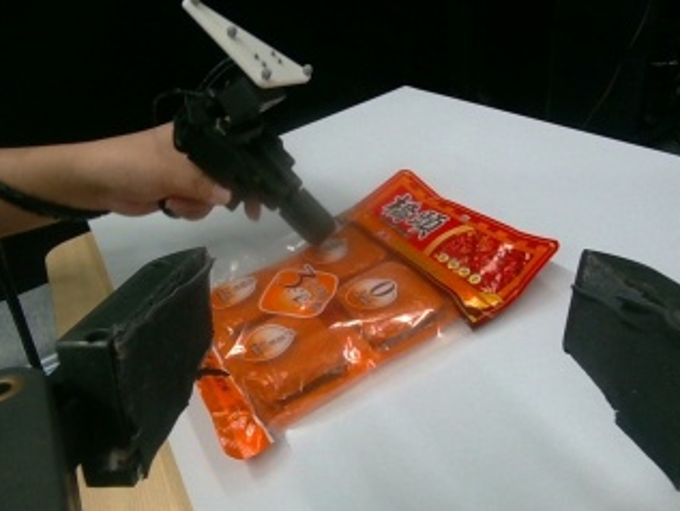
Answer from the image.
1. Report the depth value at the spot at (x=335, y=119). Round it. Don't use digits.
sixty-seven centimetres
2. Report the depth value at the spot at (x=408, y=205). Round it. Don't use digits.
forty-two centimetres
3. Report the depth value at the spot at (x=374, y=93). Round it. Don't use digits.
one hundred fifty-one centimetres
4. Report the depth value at the spot at (x=176, y=181). Round it. Don't use digits.
thirty-five centimetres
5. Report the depth value at the spot at (x=427, y=114). Round it. Don't use digits.
sixty-two centimetres
6. Report the depth value at the spot at (x=290, y=282). Round it. Don't use digits.
thirty-five centimetres
7. Quick check: how far is the spot at (x=335, y=119) from the spot at (x=408, y=205)? Round it. Don't use digits.
thirty centimetres
8. Estimate the distance that separates the spot at (x=374, y=93) and the spot at (x=427, y=114). Round it. Don't use digits.
ninety-five centimetres
